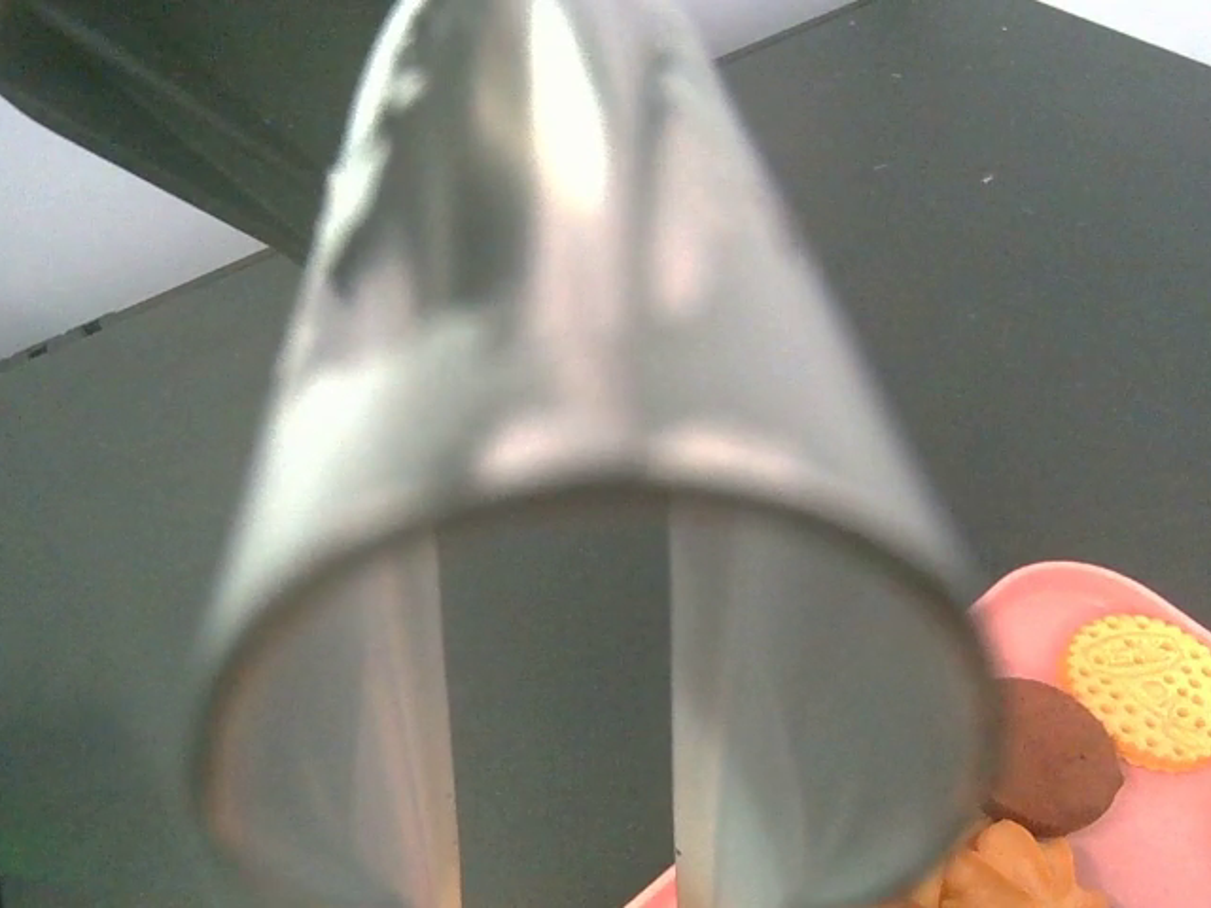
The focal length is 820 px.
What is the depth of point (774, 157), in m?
0.465
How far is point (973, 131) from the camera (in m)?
0.463
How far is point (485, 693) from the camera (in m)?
0.279
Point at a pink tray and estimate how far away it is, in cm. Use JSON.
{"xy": [1153, 852], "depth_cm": 22.8}
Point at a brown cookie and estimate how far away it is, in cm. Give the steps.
Position in the image: (1058, 784)
Edges: (1050, 836), (1065, 693)
Span in pixels = sqrt((1065 - 1050)^2 + (836 - 693)^2) = 144 px
Real span ≈ 4.2 cm
Depth = focal length * real span / span in pixels = 820 * 4.2 / 144 = 23.9 cm
